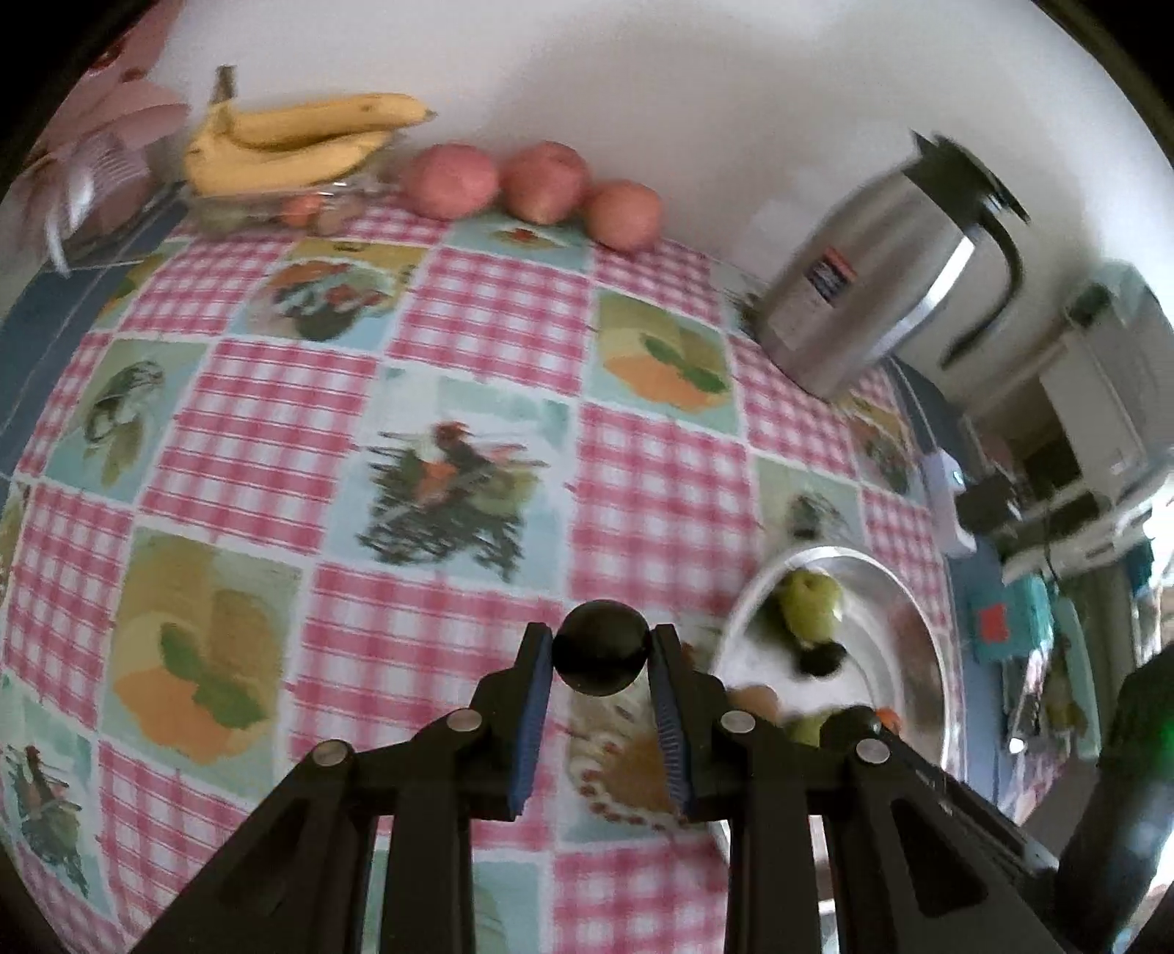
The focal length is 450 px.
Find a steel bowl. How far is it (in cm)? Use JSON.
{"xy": [927, 646], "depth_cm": 26.5}
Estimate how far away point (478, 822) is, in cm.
16.4
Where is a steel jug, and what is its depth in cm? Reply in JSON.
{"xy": [880, 279], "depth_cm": 26.9}
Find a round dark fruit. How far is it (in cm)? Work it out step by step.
Pixel: (601, 646)
Edges: (561, 625), (641, 670)
Span in the image = sqrt((641 - 561)^2 + (670 - 625)^2) = 92 px
True span: about 2.5 cm
Depth = focal length * true span / span in the image = 450 * 2.5 / 92 = 12.2 cm
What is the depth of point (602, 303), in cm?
31.5
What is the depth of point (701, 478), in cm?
28.3
